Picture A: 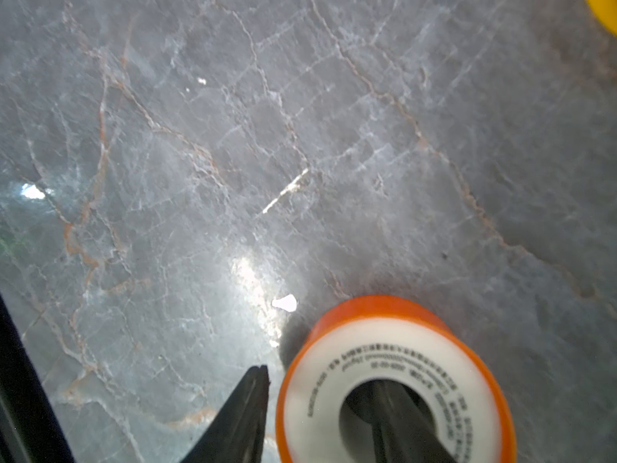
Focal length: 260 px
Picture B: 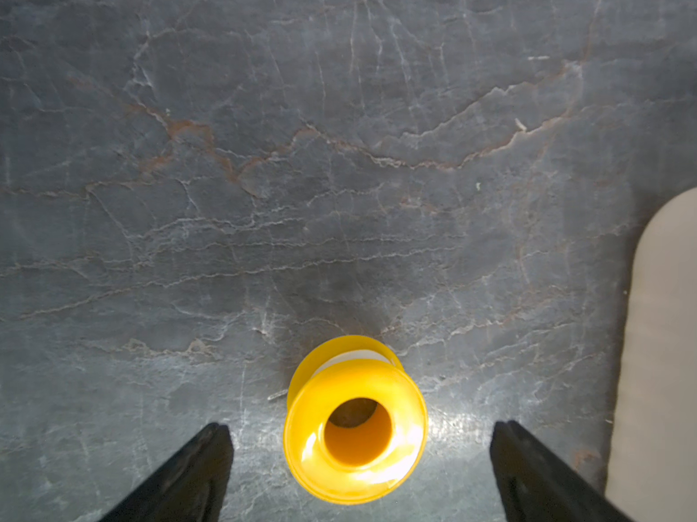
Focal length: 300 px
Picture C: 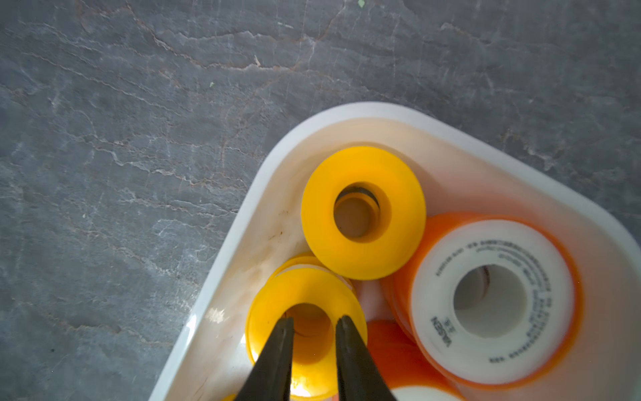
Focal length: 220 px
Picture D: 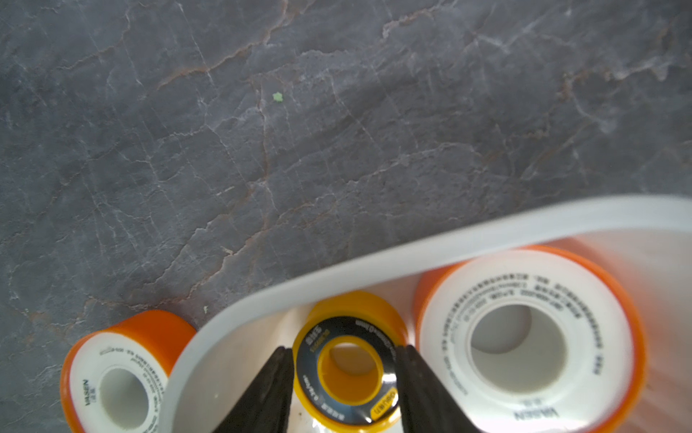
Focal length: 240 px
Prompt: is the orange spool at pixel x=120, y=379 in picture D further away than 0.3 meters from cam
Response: No.

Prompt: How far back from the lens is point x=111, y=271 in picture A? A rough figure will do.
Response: 0.13 meters.

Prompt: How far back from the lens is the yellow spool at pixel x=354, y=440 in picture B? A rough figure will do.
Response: 0.13 meters.

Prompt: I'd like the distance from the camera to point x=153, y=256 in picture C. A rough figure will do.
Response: 0.16 meters.

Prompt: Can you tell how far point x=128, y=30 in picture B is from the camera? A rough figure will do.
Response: 0.12 meters.

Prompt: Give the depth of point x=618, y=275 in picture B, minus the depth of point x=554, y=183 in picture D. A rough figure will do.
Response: 0.06 meters.

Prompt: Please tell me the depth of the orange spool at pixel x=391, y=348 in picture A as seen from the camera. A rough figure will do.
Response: 0.08 meters.

